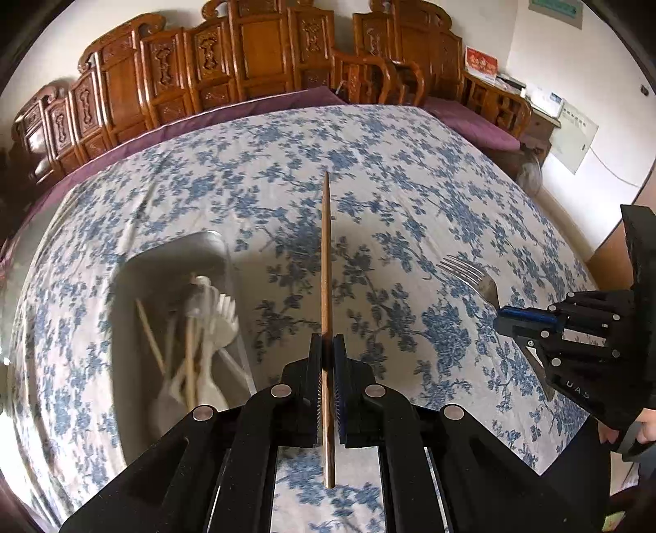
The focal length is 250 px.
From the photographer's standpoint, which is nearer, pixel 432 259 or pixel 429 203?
pixel 432 259

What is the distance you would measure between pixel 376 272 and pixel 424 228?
0.321 feet

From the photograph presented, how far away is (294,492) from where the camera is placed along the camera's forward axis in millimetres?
142

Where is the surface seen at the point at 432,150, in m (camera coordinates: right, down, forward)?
(0.208, -0.256, 0.423)

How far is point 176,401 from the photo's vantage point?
15.7cm

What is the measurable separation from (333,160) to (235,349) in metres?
0.317

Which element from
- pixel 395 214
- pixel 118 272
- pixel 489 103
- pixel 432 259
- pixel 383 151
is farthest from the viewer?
pixel 489 103

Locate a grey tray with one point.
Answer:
(135, 369)

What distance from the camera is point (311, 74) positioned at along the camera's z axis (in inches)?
35.46

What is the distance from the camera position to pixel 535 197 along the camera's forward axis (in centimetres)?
123.8

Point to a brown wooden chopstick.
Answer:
(326,254)

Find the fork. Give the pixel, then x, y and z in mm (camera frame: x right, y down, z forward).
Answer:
[472,275], at (117, -3, 181)

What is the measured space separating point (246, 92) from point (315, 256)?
43.48 inches

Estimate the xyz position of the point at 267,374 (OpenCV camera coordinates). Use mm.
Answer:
(-50, 80, 197)

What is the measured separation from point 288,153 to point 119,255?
31.4cm

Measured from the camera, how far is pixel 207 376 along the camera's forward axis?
172 millimetres

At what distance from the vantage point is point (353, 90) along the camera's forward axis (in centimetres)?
79.6

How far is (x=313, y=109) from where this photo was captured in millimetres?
522

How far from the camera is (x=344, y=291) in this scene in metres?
0.243

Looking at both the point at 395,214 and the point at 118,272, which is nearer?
the point at 118,272
